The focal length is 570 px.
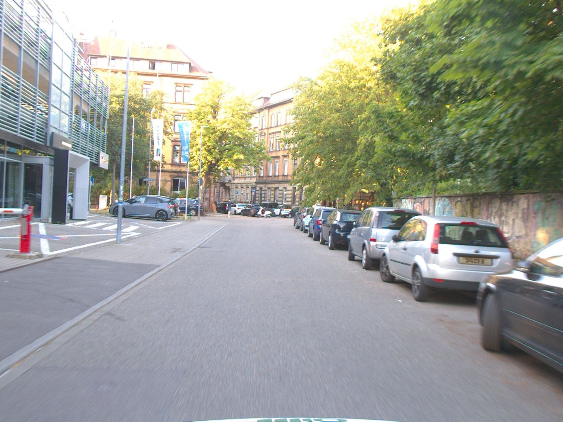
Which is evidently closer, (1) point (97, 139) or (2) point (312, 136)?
(2) point (312, 136)

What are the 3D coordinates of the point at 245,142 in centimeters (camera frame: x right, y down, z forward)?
(-368, -665, 5744)

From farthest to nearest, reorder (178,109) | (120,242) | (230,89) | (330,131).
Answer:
(178,109)
(230,89)
(330,131)
(120,242)

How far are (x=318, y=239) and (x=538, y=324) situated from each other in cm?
2153

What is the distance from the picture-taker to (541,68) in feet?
25.1

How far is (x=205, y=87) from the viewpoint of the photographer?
59.4 m

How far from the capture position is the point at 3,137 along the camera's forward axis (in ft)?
71.8

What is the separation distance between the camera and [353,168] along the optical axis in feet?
114

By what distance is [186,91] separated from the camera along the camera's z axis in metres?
68.2

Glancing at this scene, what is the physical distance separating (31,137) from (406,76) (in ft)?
57.8

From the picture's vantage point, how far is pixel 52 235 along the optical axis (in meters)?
18.8

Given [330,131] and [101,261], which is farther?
[330,131]

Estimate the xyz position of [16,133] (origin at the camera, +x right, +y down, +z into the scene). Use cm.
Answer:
(-992, -277, 2109)

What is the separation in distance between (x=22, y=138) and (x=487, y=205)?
62.0ft

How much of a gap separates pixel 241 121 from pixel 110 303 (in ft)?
160

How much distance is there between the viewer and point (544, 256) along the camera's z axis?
5778mm

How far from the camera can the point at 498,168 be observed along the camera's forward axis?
13.1 m

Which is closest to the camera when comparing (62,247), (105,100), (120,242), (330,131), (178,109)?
(62,247)

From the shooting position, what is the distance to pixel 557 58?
7453 millimetres

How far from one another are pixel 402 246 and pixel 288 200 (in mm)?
67679

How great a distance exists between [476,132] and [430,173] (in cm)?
939

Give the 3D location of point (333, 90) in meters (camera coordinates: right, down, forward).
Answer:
(3.01, -6.68, 32.94)

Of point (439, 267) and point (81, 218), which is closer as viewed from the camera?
point (439, 267)
